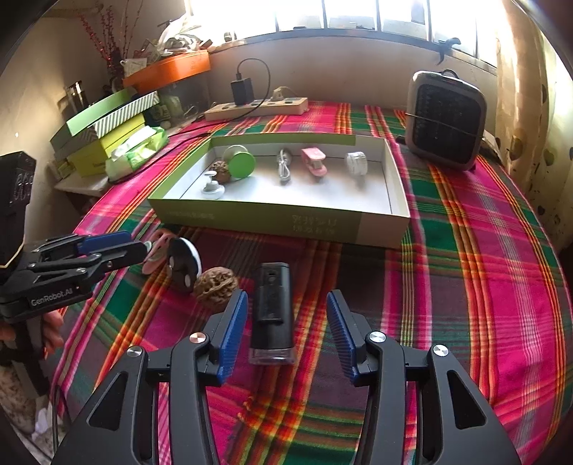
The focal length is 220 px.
distance to the spot at x=152, y=119 minus distance to the spot at x=167, y=228 - 0.312 m
camera range to the spot at x=326, y=141 - 0.252 m
depth of the spot at x=352, y=133 - 0.323 m
camera range to the spot at x=223, y=207 - 0.176 m
the spot at x=426, y=333 depth from viewpoint - 0.118 m
the spot at x=364, y=347 observed depth - 0.071 m
